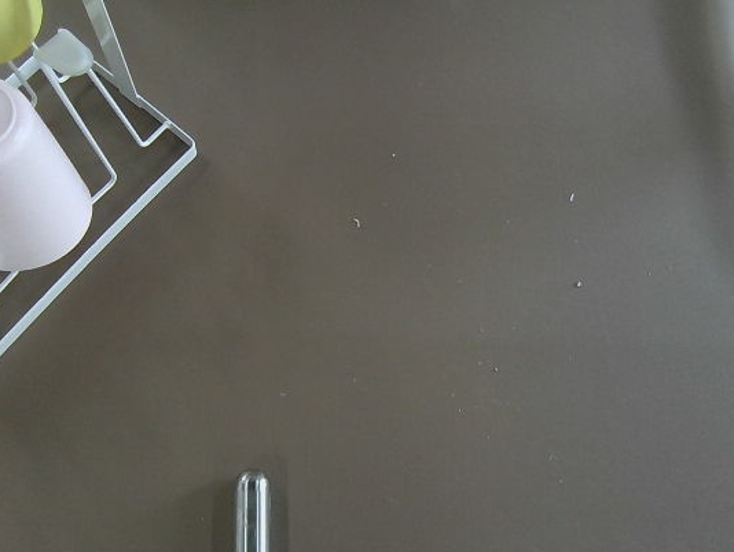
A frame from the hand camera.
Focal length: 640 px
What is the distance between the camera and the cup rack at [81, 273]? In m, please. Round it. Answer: ~0.44 meters.
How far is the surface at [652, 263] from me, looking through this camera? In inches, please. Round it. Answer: ~20 inches.
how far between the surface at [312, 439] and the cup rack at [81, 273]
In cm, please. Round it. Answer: ~20 centimeters.
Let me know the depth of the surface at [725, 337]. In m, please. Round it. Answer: ~0.51 meters.
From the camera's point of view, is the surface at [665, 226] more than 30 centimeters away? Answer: Yes.
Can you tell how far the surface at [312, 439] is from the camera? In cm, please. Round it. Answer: ~43 centimeters.
